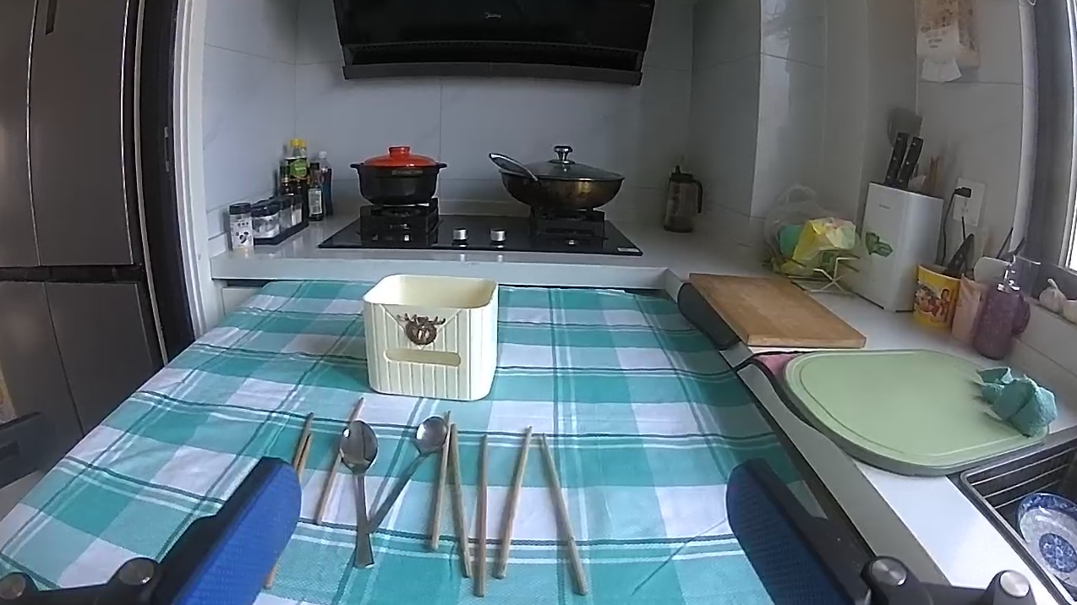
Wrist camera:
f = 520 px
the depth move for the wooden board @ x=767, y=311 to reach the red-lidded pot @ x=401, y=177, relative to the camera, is farther
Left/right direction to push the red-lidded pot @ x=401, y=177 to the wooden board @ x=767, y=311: right.
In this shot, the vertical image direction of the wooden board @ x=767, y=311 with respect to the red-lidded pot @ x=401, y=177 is down.
